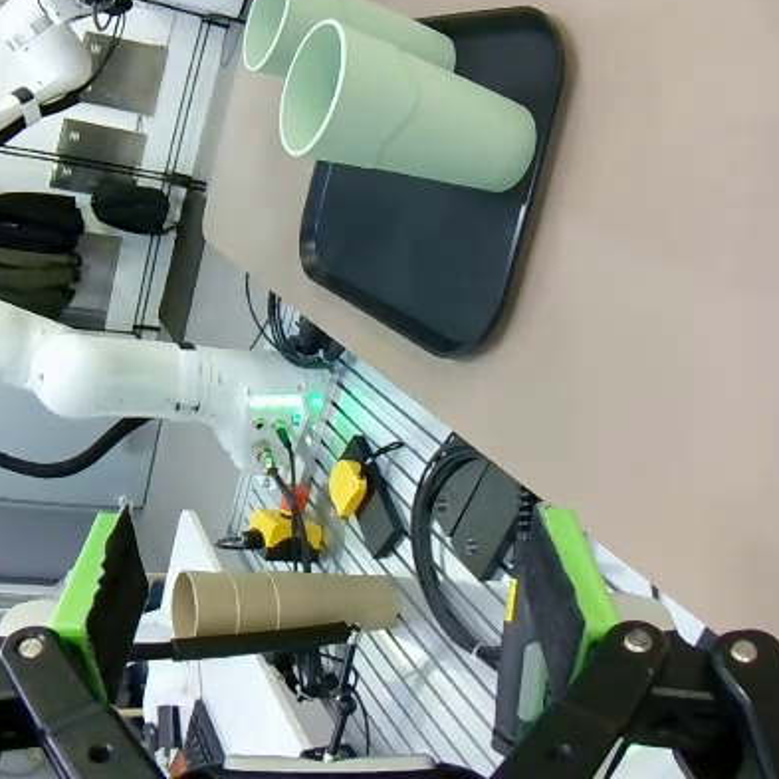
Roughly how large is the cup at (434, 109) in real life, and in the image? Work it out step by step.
Physical span ≈ 17.0 cm
Edge pixels: (286, 83), (534, 127)
Apparent span = √((534 - 286)² + (127 - 83)²) = 252 px
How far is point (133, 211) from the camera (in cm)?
407.1
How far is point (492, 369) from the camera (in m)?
0.486
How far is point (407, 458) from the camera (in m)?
0.807
